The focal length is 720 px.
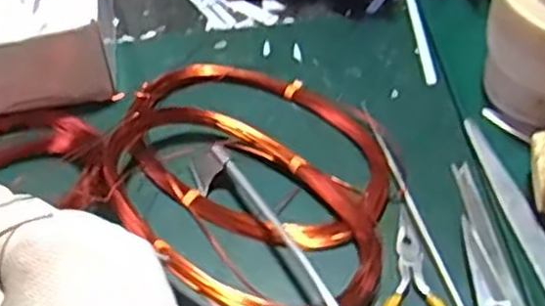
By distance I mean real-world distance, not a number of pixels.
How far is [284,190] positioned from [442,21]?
23.1 cm

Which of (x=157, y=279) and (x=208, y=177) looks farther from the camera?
(x=208, y=177)

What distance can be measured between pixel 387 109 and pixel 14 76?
1.037 ft

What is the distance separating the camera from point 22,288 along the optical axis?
0.998ft

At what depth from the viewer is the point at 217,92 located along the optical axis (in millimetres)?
579

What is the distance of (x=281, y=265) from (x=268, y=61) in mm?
200

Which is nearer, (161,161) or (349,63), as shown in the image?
(161,161)

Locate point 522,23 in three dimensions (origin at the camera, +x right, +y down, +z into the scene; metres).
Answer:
(0.169, -0.088, 0.493)

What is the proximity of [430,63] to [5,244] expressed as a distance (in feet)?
1.31

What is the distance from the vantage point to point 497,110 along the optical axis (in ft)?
1.84

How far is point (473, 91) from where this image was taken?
0.57m

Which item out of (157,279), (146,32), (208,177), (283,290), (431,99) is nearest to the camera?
(157,279)

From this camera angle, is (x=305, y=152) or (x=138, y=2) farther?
(x=138, y=2)

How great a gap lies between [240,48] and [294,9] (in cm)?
7.5

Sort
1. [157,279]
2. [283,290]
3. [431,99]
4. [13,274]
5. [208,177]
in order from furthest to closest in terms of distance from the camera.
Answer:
[431,99], [208,177], [283,290], [157,279], [13,274]

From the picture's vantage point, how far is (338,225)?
502 millimetres

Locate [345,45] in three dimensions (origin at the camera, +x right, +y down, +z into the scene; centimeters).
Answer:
(6.3, -9.3, 62.3)

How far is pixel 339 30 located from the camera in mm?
637

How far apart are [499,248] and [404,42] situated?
0.697 feet

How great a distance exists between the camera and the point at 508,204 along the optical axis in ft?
1.64

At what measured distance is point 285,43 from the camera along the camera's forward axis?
626 mm

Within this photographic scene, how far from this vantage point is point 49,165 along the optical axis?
548 millimetres

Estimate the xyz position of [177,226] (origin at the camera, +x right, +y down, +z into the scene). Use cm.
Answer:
(-6.7, 5.2, 50.5)
